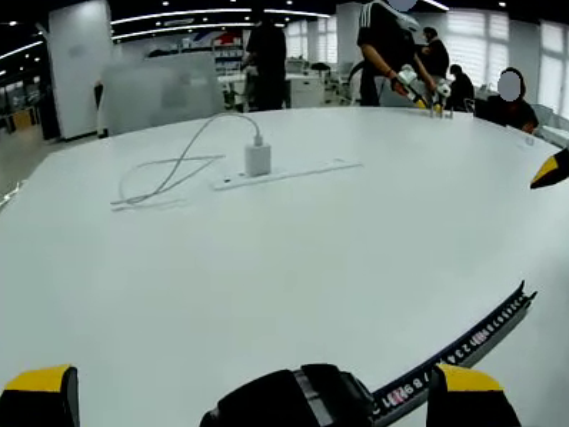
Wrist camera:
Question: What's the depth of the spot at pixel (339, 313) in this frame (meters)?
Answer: 0.259

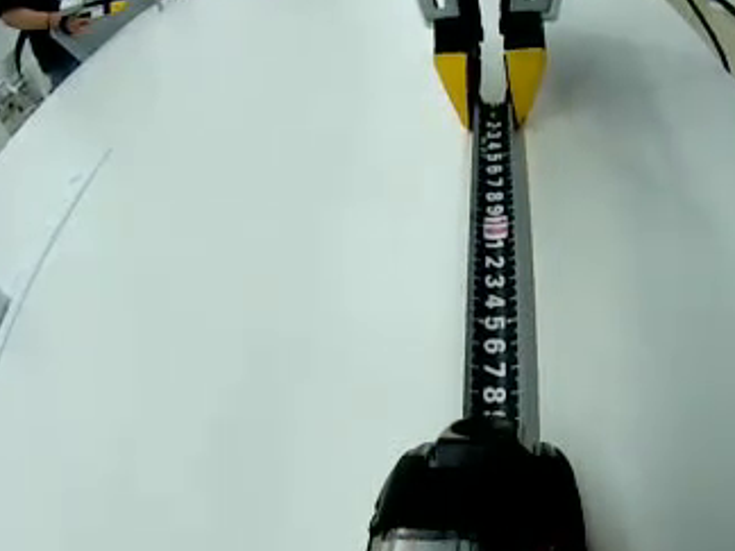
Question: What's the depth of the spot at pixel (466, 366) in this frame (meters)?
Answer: 0.184

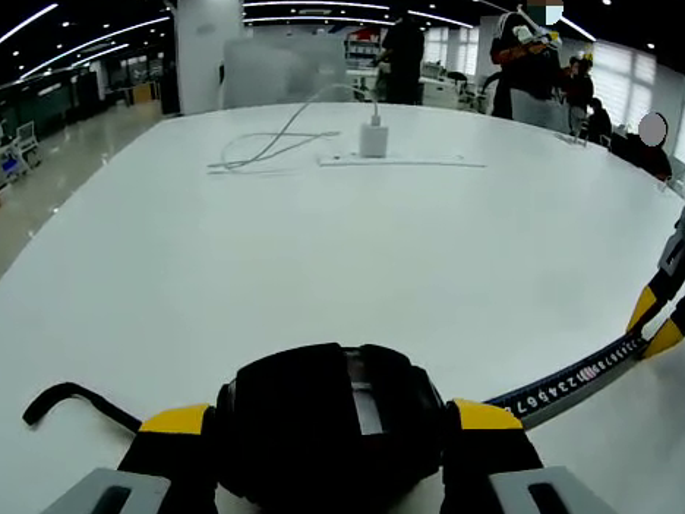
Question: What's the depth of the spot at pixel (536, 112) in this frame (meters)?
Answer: 1.137

